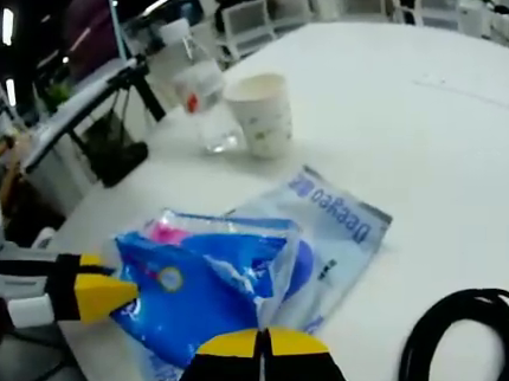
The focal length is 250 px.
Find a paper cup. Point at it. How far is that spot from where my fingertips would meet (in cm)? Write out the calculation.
Where the fingertips would meet: at (275, 319), depth ≈ 12.8 cm
Paper cup: at (255, 116), depth ≈ 22.9 cm
Forward = object depth - fingertip depth = 22.9 - 12.8 = 10.1 cm
Right of the fingertips ≈ -1.1 cm
Down from the fingertips ≈ -15.2 cm
Straight-line distance = √(forward² + right² + down²) = √(10.1² + (-1.1)² + (-15.2)²) = 18.3 cm
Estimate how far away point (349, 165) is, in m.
0.234
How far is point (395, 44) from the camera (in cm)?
44.4
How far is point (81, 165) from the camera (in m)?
1.267
